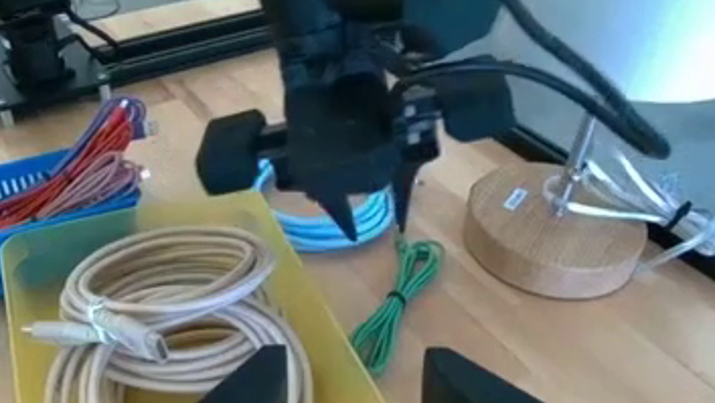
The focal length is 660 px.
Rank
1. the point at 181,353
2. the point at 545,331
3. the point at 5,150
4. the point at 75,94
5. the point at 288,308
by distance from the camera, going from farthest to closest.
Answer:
the point at 75,94 > the point at 5,150 > the point at 545,331 > the point at 288,308 > the point at 181,353

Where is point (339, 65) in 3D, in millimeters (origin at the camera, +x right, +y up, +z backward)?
(-11, 71, -361)

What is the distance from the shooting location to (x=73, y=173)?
1.653 ft

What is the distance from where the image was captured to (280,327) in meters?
0.39

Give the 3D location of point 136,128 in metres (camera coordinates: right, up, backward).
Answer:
(-0.179, 0.059, -0.532)

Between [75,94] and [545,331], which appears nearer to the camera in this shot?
[545,331]

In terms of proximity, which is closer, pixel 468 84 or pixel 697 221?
pixel 468 84

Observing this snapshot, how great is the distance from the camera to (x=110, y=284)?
408 mm

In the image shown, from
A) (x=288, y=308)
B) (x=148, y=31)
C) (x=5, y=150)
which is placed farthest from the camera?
(x=148, y=31)

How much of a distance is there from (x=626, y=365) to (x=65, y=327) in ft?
1.24

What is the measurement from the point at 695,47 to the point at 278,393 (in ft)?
1.31

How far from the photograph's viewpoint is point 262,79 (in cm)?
77.8

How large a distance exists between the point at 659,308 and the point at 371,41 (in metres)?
0.33

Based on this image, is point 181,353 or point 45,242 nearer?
point 181,353

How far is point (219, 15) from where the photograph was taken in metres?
0.90

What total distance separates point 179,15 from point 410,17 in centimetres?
67.4

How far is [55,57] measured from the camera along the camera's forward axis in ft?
2.25

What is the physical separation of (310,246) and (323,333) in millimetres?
141

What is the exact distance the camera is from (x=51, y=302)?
1.497 feet

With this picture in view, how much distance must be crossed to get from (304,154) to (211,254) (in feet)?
0.42

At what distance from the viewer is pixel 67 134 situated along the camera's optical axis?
66.2 cm

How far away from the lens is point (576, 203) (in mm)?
550

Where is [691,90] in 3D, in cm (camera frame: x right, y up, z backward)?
(19.9, 6.6, -42.2)
